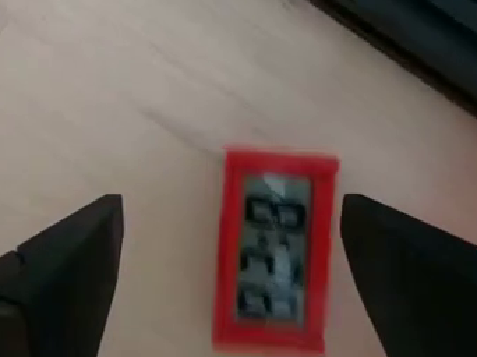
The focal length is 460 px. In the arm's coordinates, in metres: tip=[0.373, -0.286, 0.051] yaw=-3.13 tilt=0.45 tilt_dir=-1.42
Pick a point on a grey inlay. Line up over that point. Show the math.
Grey inlay: pixel (276, 251)
Going straight down, the gripper lands at: (229, 206)
Gap right in the picture: about 0.014 m
Gap up in the picture: about -0.014 m
Picture right, in the arm's axes = (cos(yaw), sin(yaw)) = (cos(-3.13), sin(-3.13)) = (-1.000, -0.012)
Picture up, in the arm's axes = (-sin(yaw), cos(yaw)) = (0.012, -1.000)
Move = gap right * picture right + gap up * picture up = 0.014 * (-1.000, -0.012) + (-0.014) * (0.012, -1.000) = (-0.014, 0.014) m
New position = tip + move = (0.373, -0.286) + (-0.014, 0.014) = (0.359, -0.272) m
Distance to move = sqrt((-0.014)^2 + 0.014^2) = 0.01980 m
Lined up to begin with (within 0.02 m)? 0.01980 < 0.02, so yes
